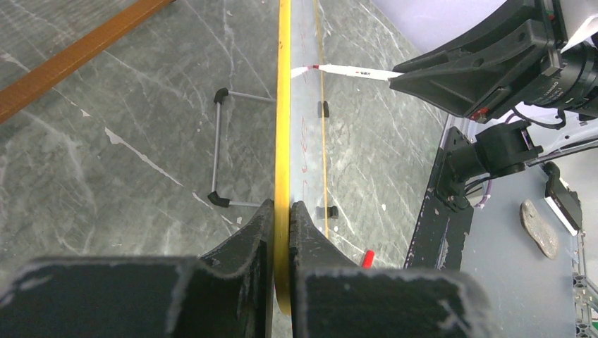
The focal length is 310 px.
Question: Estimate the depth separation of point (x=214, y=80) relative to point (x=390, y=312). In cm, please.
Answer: 37.5

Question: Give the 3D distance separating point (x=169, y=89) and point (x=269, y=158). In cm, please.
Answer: 15.1

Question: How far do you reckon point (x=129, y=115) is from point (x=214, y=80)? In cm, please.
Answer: 11.8

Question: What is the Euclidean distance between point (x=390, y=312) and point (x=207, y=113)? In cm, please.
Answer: 38.8

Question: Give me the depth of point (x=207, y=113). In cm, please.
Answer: 38.8

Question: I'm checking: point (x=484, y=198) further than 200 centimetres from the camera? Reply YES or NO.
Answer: NO

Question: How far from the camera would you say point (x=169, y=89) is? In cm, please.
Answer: 37.2

